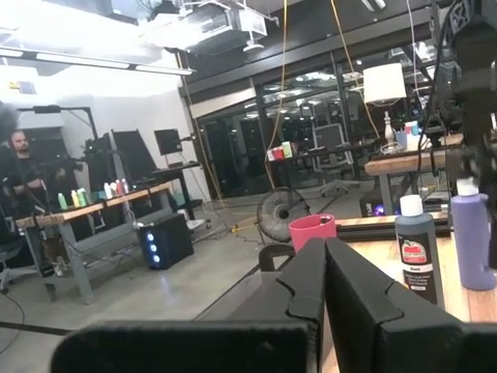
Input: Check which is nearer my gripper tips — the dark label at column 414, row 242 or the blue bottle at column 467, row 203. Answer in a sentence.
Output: Pretty sure it's the dark label.
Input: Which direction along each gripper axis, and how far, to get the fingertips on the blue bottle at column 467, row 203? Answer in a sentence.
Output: Move the gripper 22.2 cm to the right, 12.0 cm down and 33.0 cm forward.
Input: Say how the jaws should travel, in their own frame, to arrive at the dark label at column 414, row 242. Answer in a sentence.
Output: Measured from the fingertips in gripper coordinates, the dark label at column 414, row 242 lies 13.9 cm to the right, 15.6 cm down and 28.6 cm forward.
